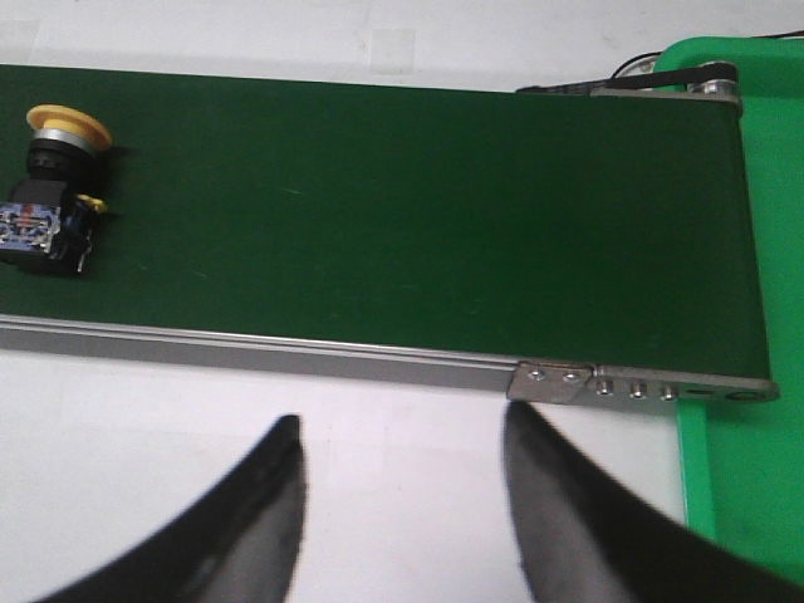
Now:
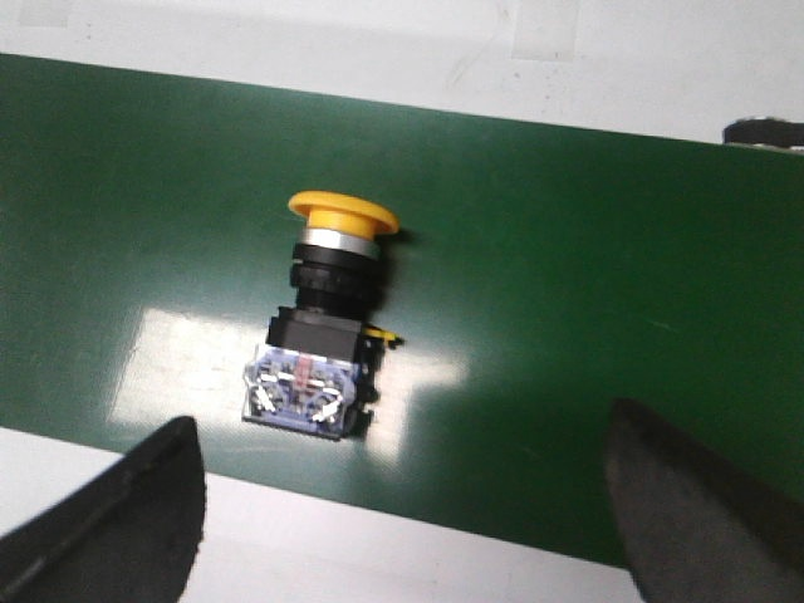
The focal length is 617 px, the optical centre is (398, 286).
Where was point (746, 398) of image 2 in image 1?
[519, 242]
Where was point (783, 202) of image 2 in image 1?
[534, 123]
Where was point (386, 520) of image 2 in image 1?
[286, 402]
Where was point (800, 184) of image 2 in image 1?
[545, 112]
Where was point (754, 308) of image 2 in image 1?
[520, 187]
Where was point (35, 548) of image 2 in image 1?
on the gripper
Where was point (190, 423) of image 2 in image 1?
on the gripper
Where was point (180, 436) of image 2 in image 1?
on the gripper
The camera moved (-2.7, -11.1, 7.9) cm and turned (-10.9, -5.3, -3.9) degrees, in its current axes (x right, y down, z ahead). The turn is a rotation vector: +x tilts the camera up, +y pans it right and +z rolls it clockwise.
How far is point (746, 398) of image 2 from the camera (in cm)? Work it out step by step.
In image 1: (519, 242)
Lens distortion: small
With the camera's turn undone = (519, 242) rotated by (10.9, 5.3, 3.9) degrees = (592, 129)
Shift in y = 129 - 398 = -269 px
Pixels from centre = 129 - 286 = -157 px
Depth = (focal length * move down - pixels from centre * move ahead) / shift = (617 * (-11.1) - (-157) * 7.9) / (-269) = (-6848.7 - (-1240.3)) / (-269) = -5608.4 / (-269) = 20.8 cm
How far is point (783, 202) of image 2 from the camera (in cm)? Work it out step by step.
In image 1: (534, 123)
Lens distortion: small
With the camera's turn undone = (534, 123) rotated by (10.9, 5.3, 3.9) degrees = (624, -4)
Shift in y = -4 - 202 = -206 px
Pixels from centre = -4 - 286 = -290 px
Depth = (focal length * move down - pixels from centre * move ahead) / shift = (617 * (-11.1) - (-290) * 7.9) / (-206) = (-6848.7 - (-2291)) / (-206) = -4557.7 / (-206) = 22.1 cm
